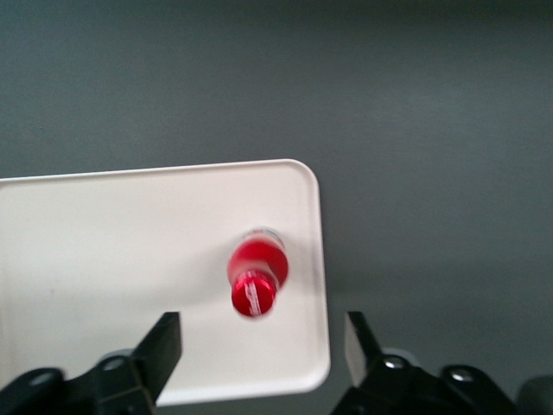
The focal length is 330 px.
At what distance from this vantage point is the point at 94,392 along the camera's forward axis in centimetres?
9.0

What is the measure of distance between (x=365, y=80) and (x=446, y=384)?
35.5cm

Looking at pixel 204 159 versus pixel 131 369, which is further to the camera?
pixel 204 159

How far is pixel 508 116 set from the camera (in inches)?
15.55

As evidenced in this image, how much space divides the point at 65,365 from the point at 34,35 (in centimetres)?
36.2

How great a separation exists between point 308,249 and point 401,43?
10.31 inches

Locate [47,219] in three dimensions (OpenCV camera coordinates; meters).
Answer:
(-0.253, 0.012, 0.360)

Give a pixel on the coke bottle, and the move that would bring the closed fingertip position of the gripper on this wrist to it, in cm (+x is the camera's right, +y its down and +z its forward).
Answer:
(257, 277), offset (-0.6, -0.6, 7.5)

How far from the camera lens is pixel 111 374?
0.320 feet

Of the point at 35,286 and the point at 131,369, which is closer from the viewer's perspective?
the point at 131,369

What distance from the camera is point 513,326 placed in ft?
1.331

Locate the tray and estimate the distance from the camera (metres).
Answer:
(104, 277), 0.367 metres

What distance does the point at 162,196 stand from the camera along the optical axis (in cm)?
36.7

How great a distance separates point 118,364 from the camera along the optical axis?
0.339 feet

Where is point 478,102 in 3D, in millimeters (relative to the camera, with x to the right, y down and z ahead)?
(235, -125, 392)

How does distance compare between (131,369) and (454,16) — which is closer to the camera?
(131,369)

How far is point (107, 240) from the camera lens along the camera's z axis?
36.5cm

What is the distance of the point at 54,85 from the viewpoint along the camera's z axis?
35.8 cm

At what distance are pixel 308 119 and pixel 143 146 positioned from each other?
0.185 meters
